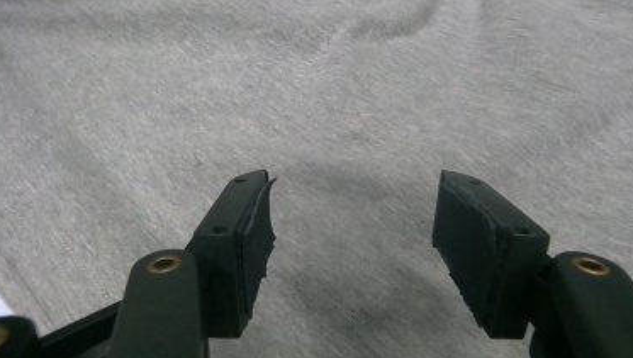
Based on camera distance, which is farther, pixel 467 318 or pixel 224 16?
pixel 224 16

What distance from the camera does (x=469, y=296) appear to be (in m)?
0.082

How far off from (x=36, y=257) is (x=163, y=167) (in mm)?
56

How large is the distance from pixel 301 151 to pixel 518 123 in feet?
0.310

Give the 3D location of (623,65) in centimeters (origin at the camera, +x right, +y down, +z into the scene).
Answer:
(14.8, -5.5, 17.4)

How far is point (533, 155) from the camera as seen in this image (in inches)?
5.82

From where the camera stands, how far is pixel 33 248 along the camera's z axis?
0.139m

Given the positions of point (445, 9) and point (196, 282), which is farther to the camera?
point (445, 9)

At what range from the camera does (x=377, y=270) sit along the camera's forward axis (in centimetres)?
12.5

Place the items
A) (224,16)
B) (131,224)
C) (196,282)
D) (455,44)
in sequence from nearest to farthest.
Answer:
(196,282) < (131,224) < (455,44) < (224,16)

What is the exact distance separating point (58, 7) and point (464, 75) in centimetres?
24.4

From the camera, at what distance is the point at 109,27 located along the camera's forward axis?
0.715 ft

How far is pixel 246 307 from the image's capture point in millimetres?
76

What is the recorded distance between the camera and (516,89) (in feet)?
0.556

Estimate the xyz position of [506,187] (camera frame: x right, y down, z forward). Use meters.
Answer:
(0.073, 0.003, 0.140)

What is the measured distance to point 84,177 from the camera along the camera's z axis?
0.156 meters

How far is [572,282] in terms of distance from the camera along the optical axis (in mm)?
60

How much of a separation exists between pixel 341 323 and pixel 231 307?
5.3 centimetres

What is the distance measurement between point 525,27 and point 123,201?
213 millimetres

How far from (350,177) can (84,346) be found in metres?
0.104

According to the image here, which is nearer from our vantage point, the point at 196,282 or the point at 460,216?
the point at 196,282

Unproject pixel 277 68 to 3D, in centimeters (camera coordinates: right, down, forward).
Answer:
(-1.9, -5.5, 18.8)

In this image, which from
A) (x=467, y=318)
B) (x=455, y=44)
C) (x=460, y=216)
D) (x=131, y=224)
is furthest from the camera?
(x=455, y=44)
